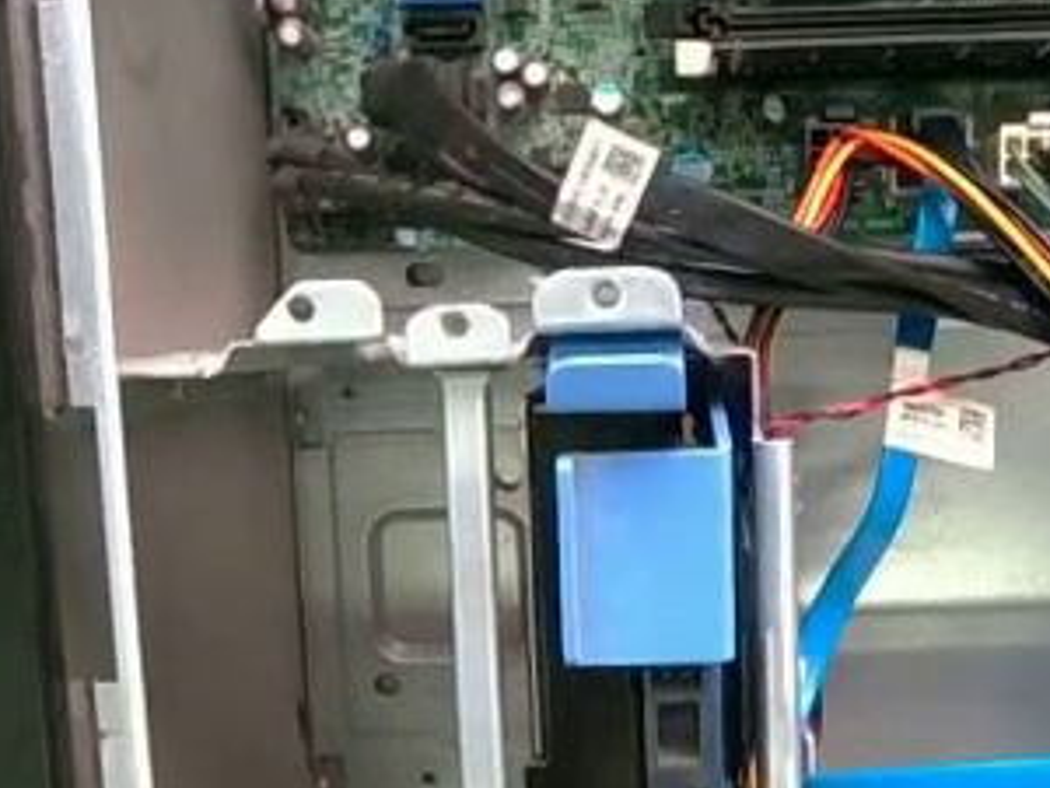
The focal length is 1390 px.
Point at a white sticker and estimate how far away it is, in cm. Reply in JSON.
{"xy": [600, 197], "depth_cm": 23.2}
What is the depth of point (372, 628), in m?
0.327
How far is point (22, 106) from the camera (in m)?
0.149
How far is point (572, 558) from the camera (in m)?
0.167
